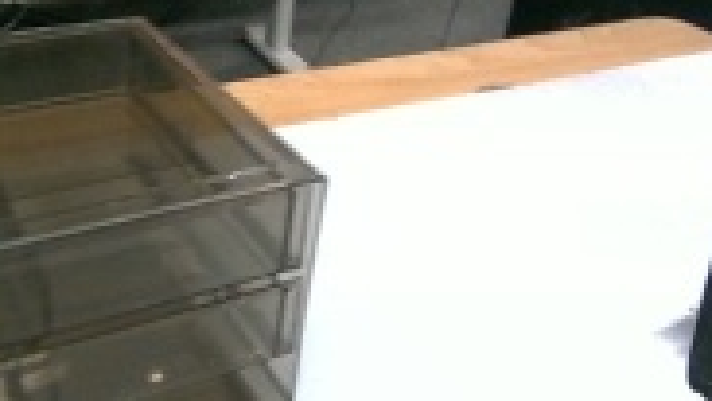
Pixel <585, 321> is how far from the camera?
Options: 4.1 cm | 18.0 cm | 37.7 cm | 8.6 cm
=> 37.7 cm
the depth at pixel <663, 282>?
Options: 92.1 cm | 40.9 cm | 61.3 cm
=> 40.9 cm
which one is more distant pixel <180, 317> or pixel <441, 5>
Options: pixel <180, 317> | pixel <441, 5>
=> pixel <441, 5>
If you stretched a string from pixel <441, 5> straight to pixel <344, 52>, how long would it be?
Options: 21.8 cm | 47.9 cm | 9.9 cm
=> 47.9 cm
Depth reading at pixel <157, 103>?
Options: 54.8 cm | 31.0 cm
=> 31.0 cm
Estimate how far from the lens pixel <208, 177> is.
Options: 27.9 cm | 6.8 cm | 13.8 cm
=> 27.9 cm
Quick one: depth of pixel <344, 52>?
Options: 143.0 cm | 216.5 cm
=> 216.5 cm
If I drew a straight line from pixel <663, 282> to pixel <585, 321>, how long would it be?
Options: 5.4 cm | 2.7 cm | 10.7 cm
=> 5.4 cm
